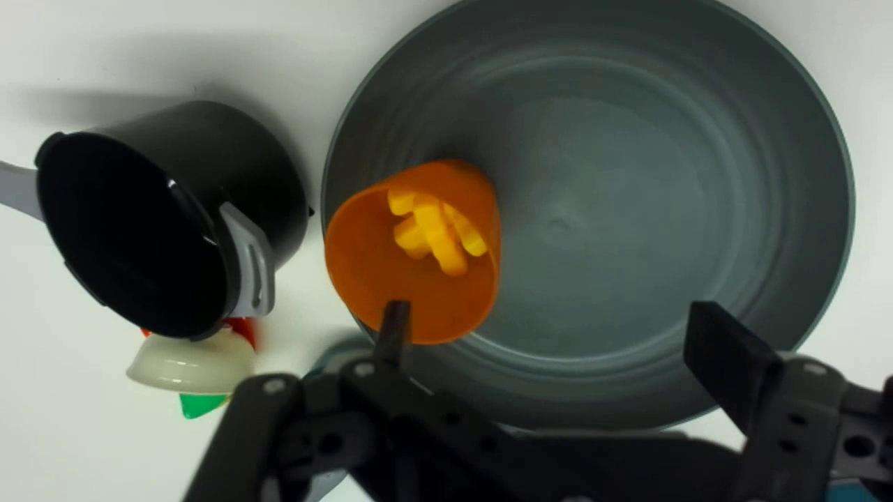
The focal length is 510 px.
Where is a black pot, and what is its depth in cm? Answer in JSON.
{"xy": [178, 183], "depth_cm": 21.9}
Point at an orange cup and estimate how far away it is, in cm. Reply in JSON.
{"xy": [377, 276], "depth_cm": 24.8}
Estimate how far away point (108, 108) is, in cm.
31.1
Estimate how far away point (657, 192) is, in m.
0.262
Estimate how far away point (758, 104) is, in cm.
22.2
